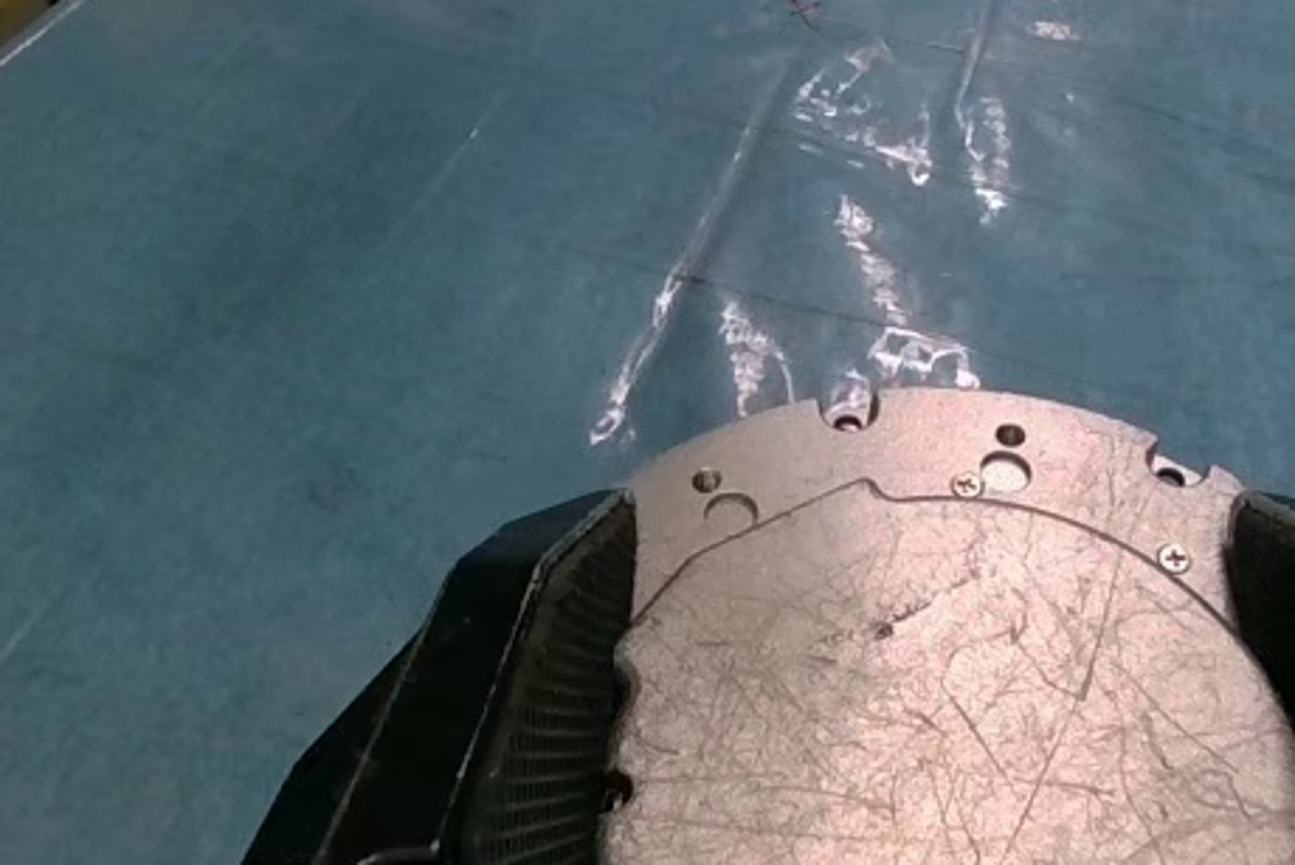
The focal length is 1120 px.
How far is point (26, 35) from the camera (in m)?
0.193
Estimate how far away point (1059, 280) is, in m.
0.180
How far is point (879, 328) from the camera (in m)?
0.171
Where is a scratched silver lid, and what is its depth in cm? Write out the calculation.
Location: (969, 821)
Edge pixels: (618, 745), (1291, 741)
Size in pixels = √((1291 - 618)² + (745 - 741)²) = 673 px
Actual size ≈ 5.1 cm
Depth = focal length × actual size / size in pixels = 1120 × 5.1 / 673 = 8.5 cm
